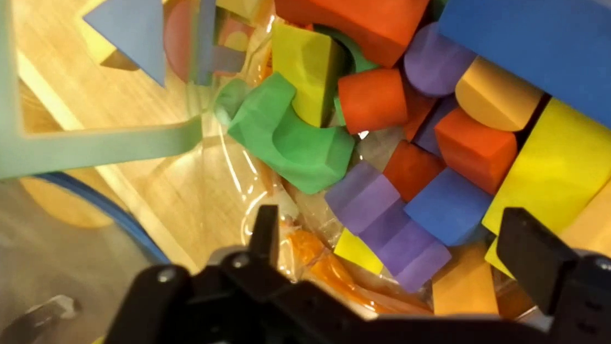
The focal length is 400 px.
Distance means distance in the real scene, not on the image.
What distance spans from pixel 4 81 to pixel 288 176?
0.170 metres

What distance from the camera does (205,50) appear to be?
215 mm

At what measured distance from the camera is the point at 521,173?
19.6 cm

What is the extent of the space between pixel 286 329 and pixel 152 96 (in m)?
0.295

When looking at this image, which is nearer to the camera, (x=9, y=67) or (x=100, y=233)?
(x=9, y=67)

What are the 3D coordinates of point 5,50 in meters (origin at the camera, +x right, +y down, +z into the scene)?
(-0.097, -0.039, 0.134)

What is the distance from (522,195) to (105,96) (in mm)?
329

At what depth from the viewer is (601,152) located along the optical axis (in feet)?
0.556

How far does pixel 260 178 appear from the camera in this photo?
1.026 feet

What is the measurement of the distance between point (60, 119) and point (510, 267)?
375 millimetres

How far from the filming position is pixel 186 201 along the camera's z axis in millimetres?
343

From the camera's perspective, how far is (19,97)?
0.141 meters

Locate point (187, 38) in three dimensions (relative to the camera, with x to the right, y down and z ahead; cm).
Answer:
(-5.4, -6.2, 18.9)

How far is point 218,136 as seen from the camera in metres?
0.326

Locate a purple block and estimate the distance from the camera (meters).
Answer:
(389,226), 0.251 meters

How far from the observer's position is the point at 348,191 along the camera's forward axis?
243mm

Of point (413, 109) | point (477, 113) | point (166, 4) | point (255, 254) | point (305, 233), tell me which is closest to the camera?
point (255, 254)

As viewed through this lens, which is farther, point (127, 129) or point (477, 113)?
point (477, 113)
